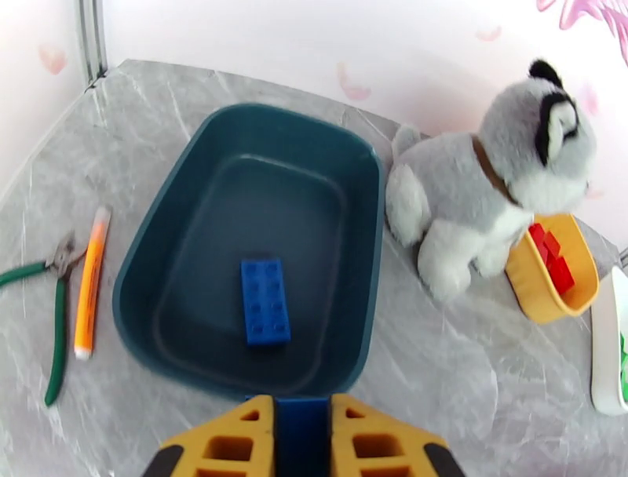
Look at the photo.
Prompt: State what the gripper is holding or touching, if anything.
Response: A dark blue block

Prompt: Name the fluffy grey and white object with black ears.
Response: A stuffed toy dog

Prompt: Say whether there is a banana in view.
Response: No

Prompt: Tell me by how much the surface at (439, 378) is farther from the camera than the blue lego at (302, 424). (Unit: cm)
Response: About 18.9 centimetres

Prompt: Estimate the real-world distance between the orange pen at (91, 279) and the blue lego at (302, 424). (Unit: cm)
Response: About 22.9 centimetres

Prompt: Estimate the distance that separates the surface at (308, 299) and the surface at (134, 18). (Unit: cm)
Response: About 44.9 centimetres

